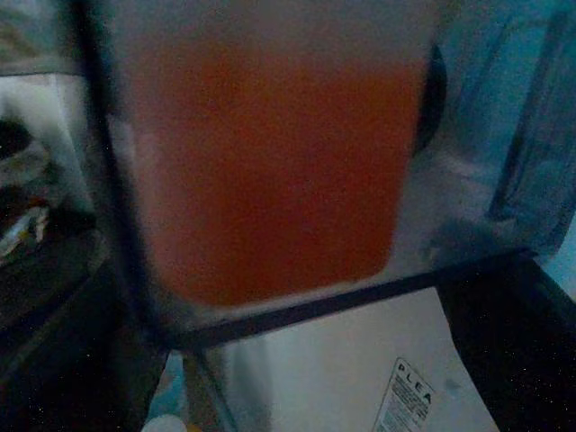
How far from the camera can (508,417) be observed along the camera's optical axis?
0.069 metres

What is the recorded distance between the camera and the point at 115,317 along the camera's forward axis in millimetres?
64

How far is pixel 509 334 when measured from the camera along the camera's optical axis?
68 mm

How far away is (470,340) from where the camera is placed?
7.6cm

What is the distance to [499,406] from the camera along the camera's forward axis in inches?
2.81

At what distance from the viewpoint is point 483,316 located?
74 mm

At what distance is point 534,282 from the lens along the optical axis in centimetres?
6.8

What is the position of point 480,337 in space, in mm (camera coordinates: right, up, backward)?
(39, -25, -74)

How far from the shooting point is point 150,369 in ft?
0.235

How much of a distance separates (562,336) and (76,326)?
0.254 ft

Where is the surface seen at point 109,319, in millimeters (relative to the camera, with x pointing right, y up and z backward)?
(-31, -18, -63)

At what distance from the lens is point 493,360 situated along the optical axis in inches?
2.78

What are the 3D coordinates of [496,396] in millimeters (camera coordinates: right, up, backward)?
(41, -36, -71)
